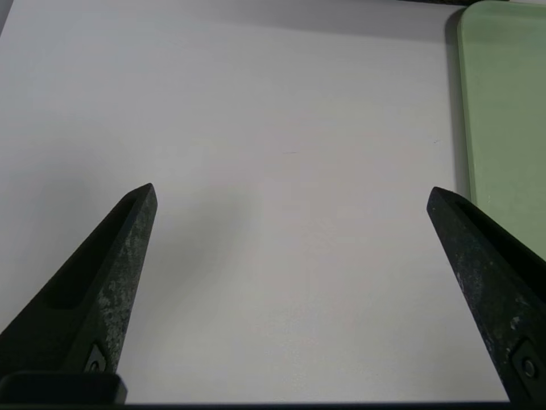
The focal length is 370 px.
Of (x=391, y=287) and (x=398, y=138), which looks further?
(x=398, y=138)

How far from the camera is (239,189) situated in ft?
0.97

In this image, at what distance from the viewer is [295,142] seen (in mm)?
312

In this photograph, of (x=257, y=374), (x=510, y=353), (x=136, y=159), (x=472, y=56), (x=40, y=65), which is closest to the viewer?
(x=510, y=353)

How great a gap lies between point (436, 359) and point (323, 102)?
22.2cm

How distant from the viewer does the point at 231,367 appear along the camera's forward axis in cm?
25.6

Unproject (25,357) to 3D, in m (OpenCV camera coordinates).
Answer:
(-0.043, 0.027, 0.062)

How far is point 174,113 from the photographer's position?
0.32 meters

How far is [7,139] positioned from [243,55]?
0.709 feet

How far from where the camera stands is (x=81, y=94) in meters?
0.32

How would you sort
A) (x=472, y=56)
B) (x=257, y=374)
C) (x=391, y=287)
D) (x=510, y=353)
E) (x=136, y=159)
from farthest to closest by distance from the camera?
(x=472, y=56), (x=136, y=159), (x=391, y=287), (x=257, y=374), (x=510, y=353)

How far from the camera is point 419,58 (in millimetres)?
345

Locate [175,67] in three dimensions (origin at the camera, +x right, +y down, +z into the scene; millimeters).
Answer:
(-88, -124, 329)

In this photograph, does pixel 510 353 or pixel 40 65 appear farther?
pixel 40 65

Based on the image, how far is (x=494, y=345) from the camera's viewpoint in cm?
9.1

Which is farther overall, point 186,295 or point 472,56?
point 472,56

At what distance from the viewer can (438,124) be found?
32.4cm

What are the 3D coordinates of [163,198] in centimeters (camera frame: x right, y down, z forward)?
(-8.8, -0.5, 29.1)

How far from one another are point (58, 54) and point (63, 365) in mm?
352

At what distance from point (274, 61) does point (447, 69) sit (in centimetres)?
16.0

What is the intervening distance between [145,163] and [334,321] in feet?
0.64

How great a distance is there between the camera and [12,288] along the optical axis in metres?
0.26

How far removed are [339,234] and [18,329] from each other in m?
0.24
